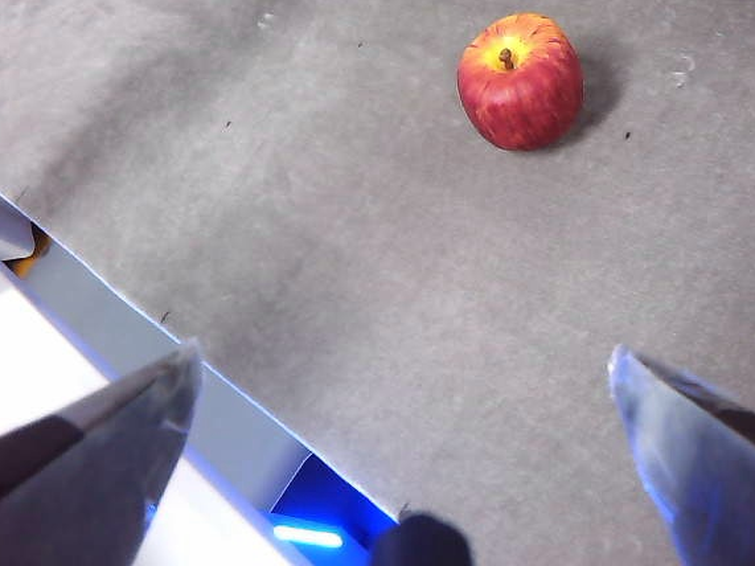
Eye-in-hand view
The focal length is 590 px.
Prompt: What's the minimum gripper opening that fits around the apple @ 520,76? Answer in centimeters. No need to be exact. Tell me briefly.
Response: For the apple @ 520,76, the width is 6 cm.

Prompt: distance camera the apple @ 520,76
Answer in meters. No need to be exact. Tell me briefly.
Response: Measured from the camera, the apple @ 520,76 is 0.32 m away.

